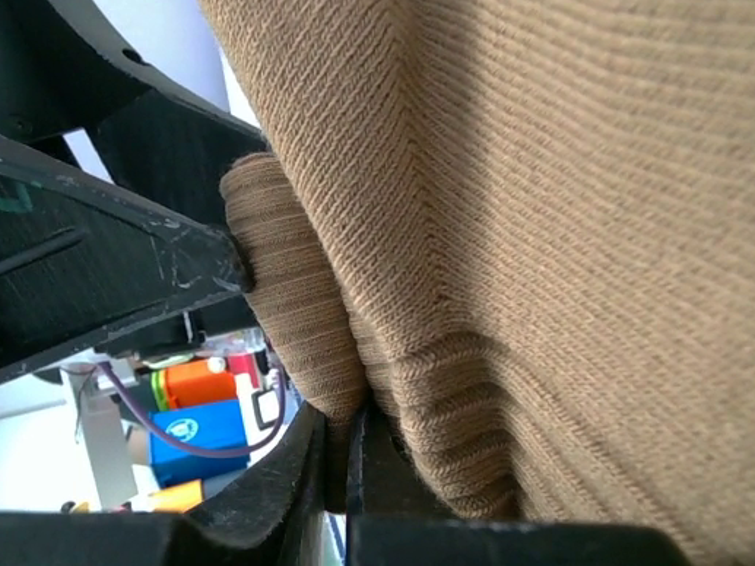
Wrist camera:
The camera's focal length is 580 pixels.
- Give the depth of the tan-brown ribbed sock at <297, 304> relative to the camera. Use a full sentence.
- The camera is separated from the tan-brown ribbed sock at <297, 304> by 125 mm.
- How far laterally do the gripper fingers have to travel to be aligned with the tan-brown ribbed sock at <297, 304>? Use a full sentence.
- The lateral move that lines the hand up with the tan-brown ribbed sock at <297, 304> is 10 mm to the left.
